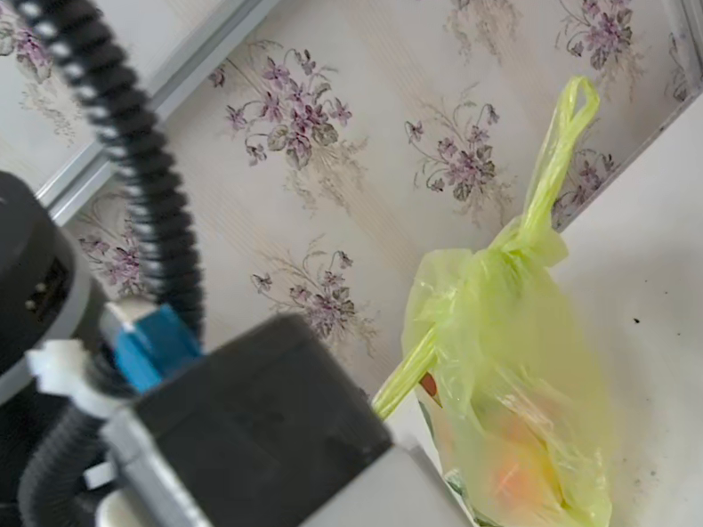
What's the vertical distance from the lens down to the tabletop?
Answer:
approx. 0.472 m
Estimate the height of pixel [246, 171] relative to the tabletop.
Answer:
approx. 0.273 m
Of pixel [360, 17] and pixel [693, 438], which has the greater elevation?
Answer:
pixel [360, 17]
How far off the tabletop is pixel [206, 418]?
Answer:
approx. 0.435 m
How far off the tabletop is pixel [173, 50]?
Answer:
approx. 0.389 m
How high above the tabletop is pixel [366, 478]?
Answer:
approx. 0.418 m
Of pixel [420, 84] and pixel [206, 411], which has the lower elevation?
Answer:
pixel [420, 84]
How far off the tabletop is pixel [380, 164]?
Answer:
approx. 0.179 m
